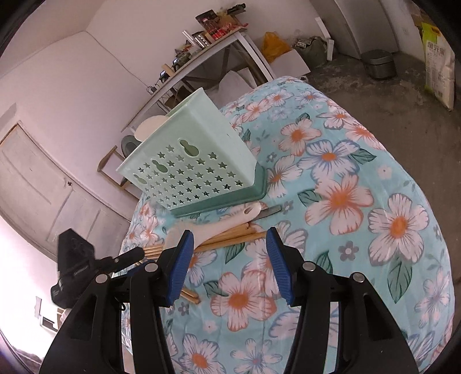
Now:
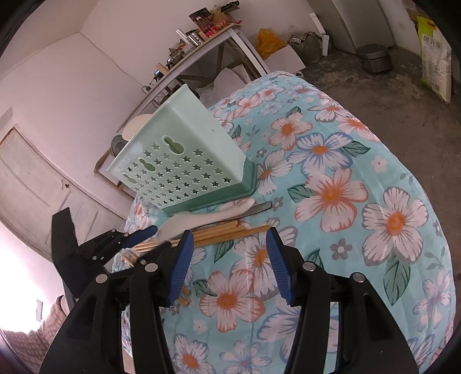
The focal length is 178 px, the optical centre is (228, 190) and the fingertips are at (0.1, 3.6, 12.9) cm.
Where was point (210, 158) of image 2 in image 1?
[224, 161]
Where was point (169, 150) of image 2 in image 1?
[183, 153]
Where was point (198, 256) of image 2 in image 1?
[209, 257]
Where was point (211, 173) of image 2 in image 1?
[224, 176]
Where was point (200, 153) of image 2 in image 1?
[215, 156]
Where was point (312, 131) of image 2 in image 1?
[321, 138]
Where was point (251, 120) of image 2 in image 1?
[260, 124]
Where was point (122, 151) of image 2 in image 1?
[134, 152]
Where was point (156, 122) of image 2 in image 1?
[173, 124]
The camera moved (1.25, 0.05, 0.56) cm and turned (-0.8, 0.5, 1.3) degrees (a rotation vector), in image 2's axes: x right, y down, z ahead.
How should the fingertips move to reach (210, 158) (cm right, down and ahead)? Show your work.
Match in image 1: (224, 161)
Lens distortion: small
With the camera's turn undone = (224, 161) rotated by (0.8, -0.5, -1.3) degrees = (222, 159)
Shift in x = 222 - 210 = 12 px
Pixels from centre = 222 - 228 = -6 px
Depth = (focal length × move right - pixels from centre × move ahead) / shift = (178 × 1.25 - (-6) × 0.56) / 12 = (222.5 - (-3.36)) / 12 = 225.86 / 12 = 18.8 cm
Right of the camera = (x - centre x) × depth / focal length = (210 - 228) × 18.8 / 178 = -1.9 cm
Down from the camera = (y - centre y) × depth / focal length = (158 - 190) × 18.8 / 178 = -3.4 cm
From the fingertips = (right, down, depth) - fingertips = (-1.9, -3.4, 18.8) - (0.1, 3.6, 12.9) = (-2.0, -7.0, 5.9) cm
Between the fingers? no
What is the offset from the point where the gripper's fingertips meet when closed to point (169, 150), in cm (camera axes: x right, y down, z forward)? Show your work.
Match in image 1: (183, 153)
Lens distortion: too large to triangulate
Depth ≈ 18.1 cm
Right of the camera ≈ -6.4 cm
Down from the camera ≈ -4.3 cm
From the fingertips = (right, down, depth) - fingertips = (-6.4, -4.3, 18.1) - (0.1, 3.6, 12.9) = (-6.5, -7.9, 5.2) cm
Between the fingers? no
